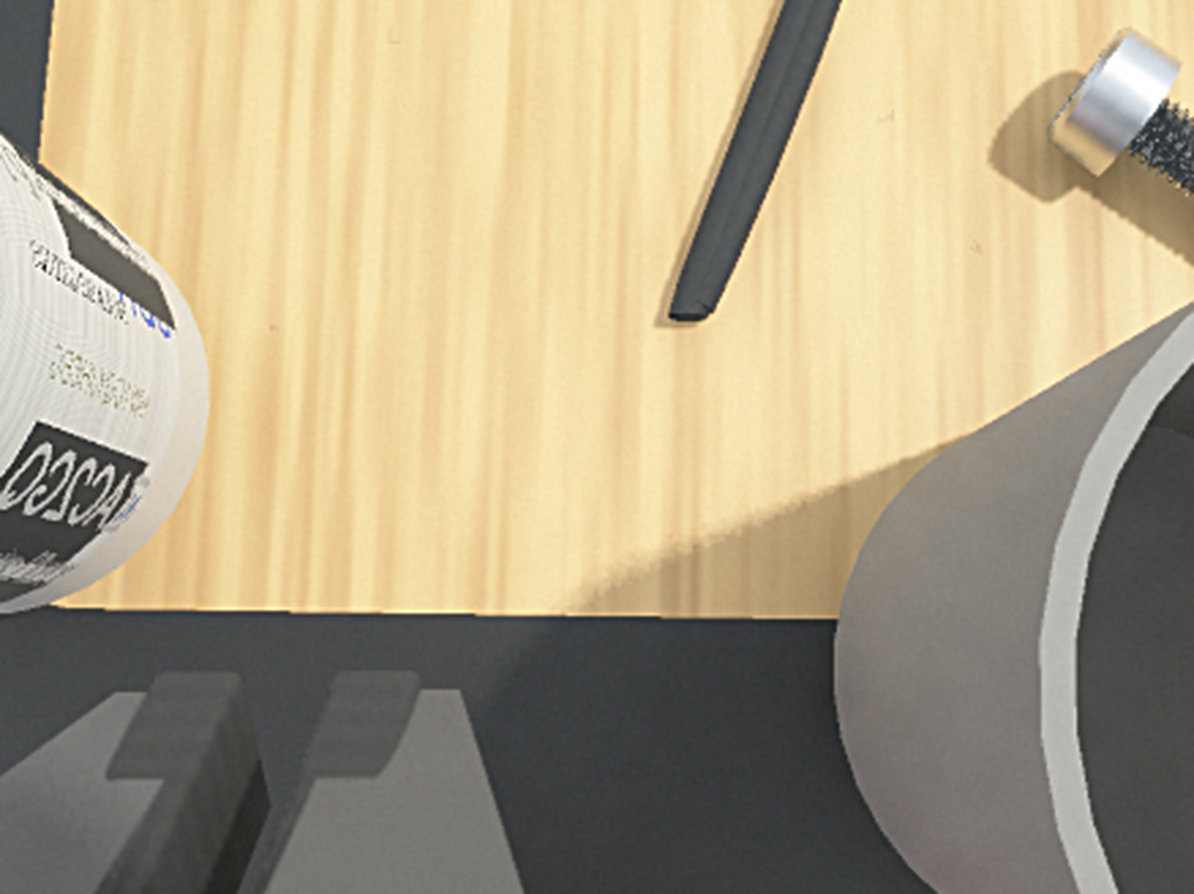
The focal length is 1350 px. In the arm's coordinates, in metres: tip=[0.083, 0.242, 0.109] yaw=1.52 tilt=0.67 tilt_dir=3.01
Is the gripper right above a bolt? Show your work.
Bolt: pixel (1179, 143)
Spot straight below the gripper: (478, 686)
Error right in the picture: about 0.116 m
Error up in the picture: about 0.088 m
Picture right, in the arm's axes = (cos(yaw), sin(yaw)) = (cos(1.52), sin(1.52)) = (0.051, 0.999)
Picture up, in the arm's axes = (-sin(yaw), cos(yaw)) = (-0.999, 0.051)
Move = error right * picture right + error up * picture up = 0.116 * (0.051, 0.999) + 0.088 * (-0.999, 0.051) = (-0.082, 0.120) m
New position = tip + move = (0.083, 0.242) + (-0.082, 0.120) = (0.001, 0.362) m
Length of the move = sqrt((-0.082)^2 + 0.120^2) = 0.145 m
Lined up (within 0.02 m)? 0.145 >= 0.02, so no
